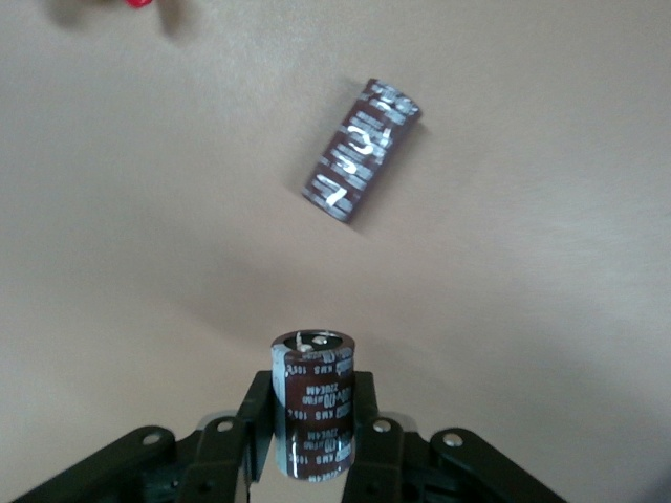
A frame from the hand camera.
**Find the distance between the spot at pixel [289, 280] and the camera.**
Approx. 22.1cm

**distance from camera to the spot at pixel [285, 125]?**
Approx. 20.6cm

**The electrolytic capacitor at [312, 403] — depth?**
Approx. 13.4cm

